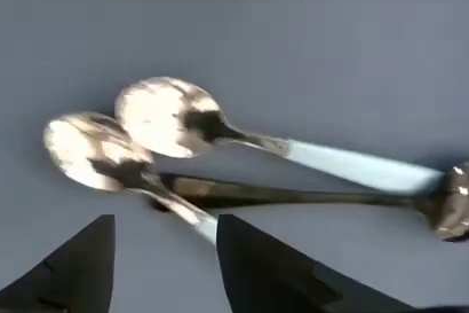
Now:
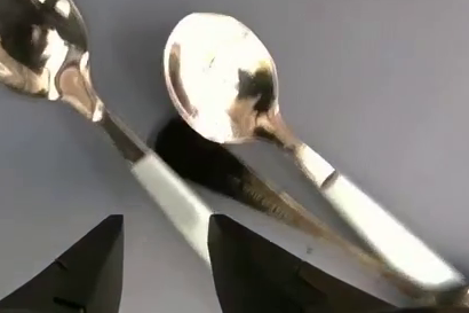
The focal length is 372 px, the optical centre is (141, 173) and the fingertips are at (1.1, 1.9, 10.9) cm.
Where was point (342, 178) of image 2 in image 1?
[297, 144]
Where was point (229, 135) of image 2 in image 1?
[189, 154]
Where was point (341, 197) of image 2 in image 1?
[302, 158]
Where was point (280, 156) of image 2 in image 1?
[245, 146]
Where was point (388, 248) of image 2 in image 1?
[361, 176]
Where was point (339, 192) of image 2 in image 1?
[298, 154]
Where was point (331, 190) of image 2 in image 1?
[292, 156]
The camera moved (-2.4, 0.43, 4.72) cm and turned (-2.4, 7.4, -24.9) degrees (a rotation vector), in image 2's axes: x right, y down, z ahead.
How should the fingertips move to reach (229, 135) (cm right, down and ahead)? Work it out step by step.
Match in image 1: (189, 154)
Lens distortion: small
With the camera's turn undone = (189, 154) rotated by (2.4, -7.4, 24.9) degrees = (149, 151)
Disparity in x = 149 - 229 = -80 px
Pixels from centre = 149 - 141 = 8 px
Depth = (focal length * move right - pixels from centre * move ahead) / disparity = (372 * (-2.4) - 8 * 4.72) / (-80) = (-892.8 - 37.76) / (-80) = -930.56 / (-80) = 11.6 cm
Right of the camera = (x - centre x) * depth / focal length = (229 - 141) * 11.6 / 372 = 2.7 cm
Down from the camera = (y - centre y) * depth / focal length = (135 - 173) * 11.6 / 372 = -1.2 cm
From the fingertips = (right, down, depth) - fingertips = (2.7, -1.2, 11.6) - (1.1, 1.9, 10.9) = (1.6, -3.1, 0.7) cm
Between the fingers? no
